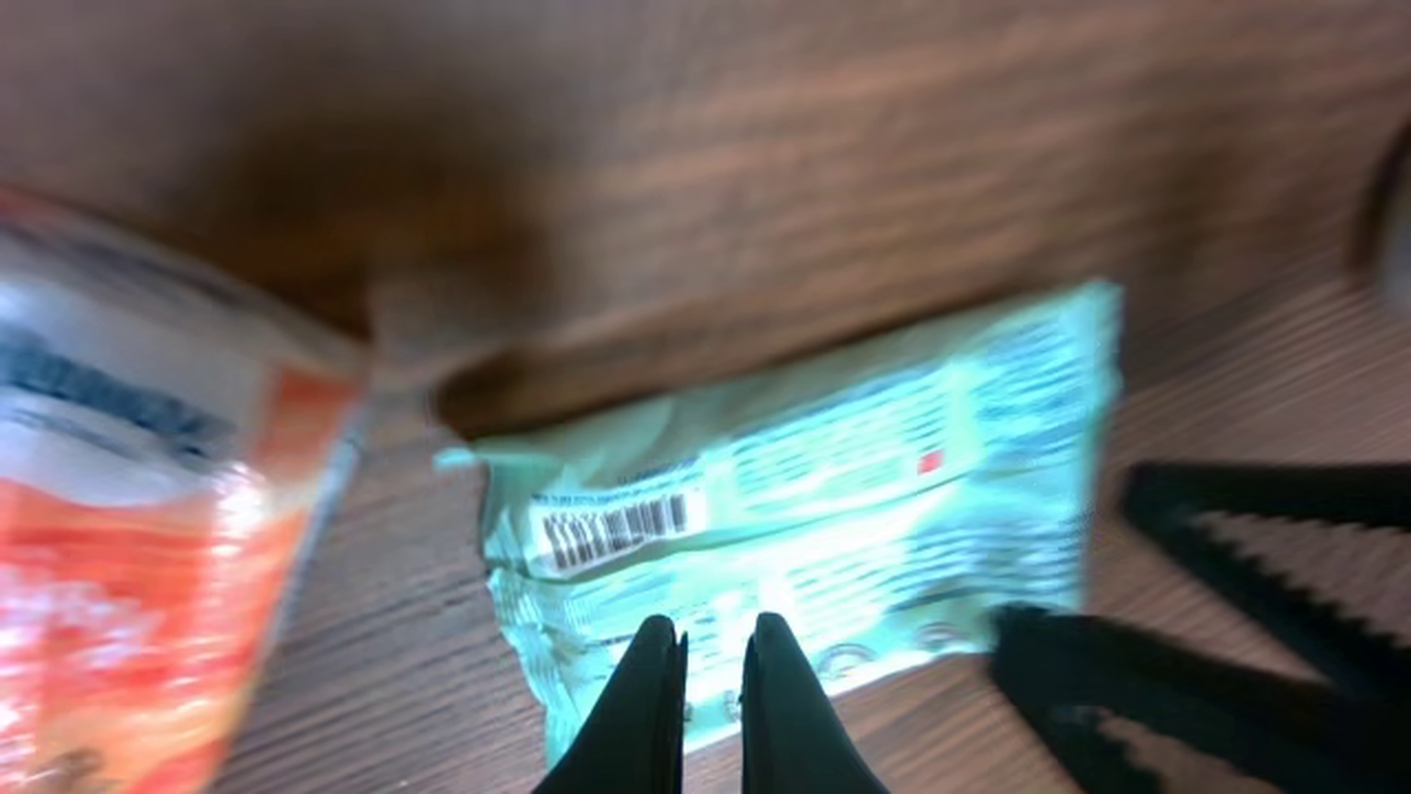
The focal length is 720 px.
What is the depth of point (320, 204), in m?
0.100
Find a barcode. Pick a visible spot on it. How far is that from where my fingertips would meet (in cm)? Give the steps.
Where the fingertips would meet: at (701, 651), depth ≈ 9.5 cm
Barcode: at (600, 532), depth ≈ 11.8 cm
Ahead = object depth - fingertip depth = 11.8 - 9.5 = 2.3 cm
Right of the fingertips ≈ -1.7 cm
Down from the fingertips ≈ -1.2 cm
Total distance = √(ahead² + right² + down²) = √(2.3² + (-1.7)² + (-1.2)²) = 3.1 cm
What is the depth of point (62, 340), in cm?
7.6
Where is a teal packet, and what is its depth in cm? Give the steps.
Pixel: (849, 488)
Edge pixels: (499, 617), (1093, 459)
Apparent size = √((1093 - 499)² + (617 - 459)²) = 615 px
True size ≈ 11.7 cm
Depth = focal length × true size / apparent size = 720 × 11.7 / 615 = 13.7 cm
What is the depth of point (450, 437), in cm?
12.0
